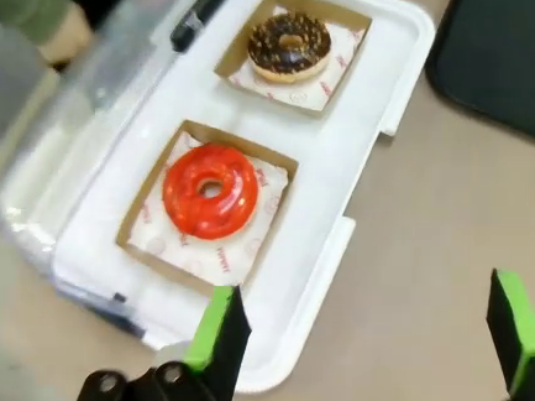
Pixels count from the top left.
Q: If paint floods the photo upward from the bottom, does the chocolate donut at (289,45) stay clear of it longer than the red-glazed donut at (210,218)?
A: yes
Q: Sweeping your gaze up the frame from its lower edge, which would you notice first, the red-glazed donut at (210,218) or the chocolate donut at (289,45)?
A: the red-glazed donut
